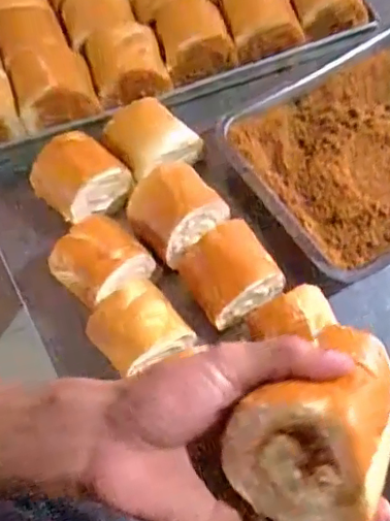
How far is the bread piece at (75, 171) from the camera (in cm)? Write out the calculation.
Endpoints: (43, 146), (115, 210)
True size ≈ 10.4 cm
Apparent size = √((115 - 43)² + (210 - 146)²) = 96 px
Focal length ≈ 570 px
Depth = focal length · true size / apparent size = 570 · 10.4 / 96 = 61.8 cm
